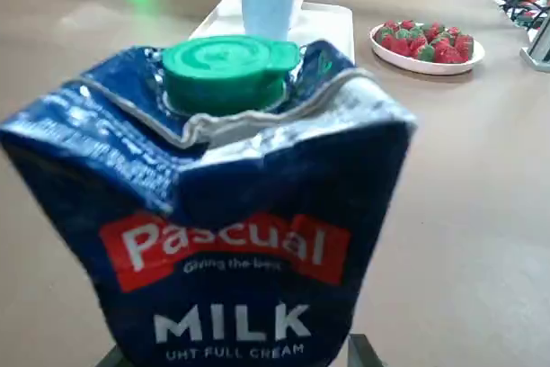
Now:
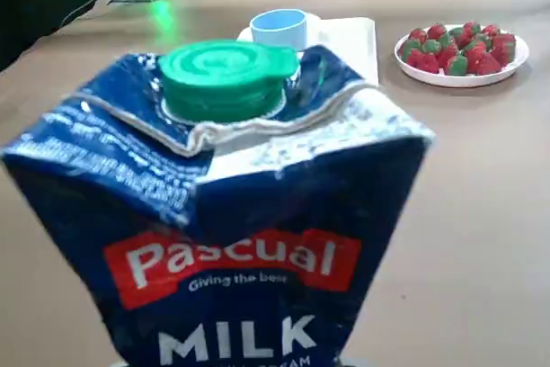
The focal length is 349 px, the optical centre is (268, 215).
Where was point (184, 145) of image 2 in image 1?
moved
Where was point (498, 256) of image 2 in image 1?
[458, 205]
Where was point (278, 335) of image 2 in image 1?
moved
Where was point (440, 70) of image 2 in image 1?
[411, 57]
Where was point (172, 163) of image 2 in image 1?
moved
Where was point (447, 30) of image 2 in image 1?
[417, 25]
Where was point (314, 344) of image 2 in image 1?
moved
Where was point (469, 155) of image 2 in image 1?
[434, 126]
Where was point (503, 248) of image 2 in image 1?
[462, 200]
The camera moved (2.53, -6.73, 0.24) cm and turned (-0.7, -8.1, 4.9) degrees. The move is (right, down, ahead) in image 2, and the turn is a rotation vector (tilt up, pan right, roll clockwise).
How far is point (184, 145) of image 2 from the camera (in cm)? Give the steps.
Match in image 1: it moved, so can't triangulate
Depth by eye ≈ 6.9 cm
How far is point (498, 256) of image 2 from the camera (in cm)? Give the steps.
Match in image 1: (458, 205)
Lens distortion: small
With the camera's turn undone = (458, 205) rotated by (0.7, 8.1, -4.9) degrees = (526, 180)
Shift in y = 180 - 256 = -76 px
Pixels from centre = 180 - 215 = -35 px
Depth = (focal length · move down - pixels from centre · move ahead) / shift = (349 · (-6.73) - (-35) · 0.24) / (-76) = (-2348.77 - (-8.4)) / (-76) = -2340.37 / (-76) = 30.8 cm
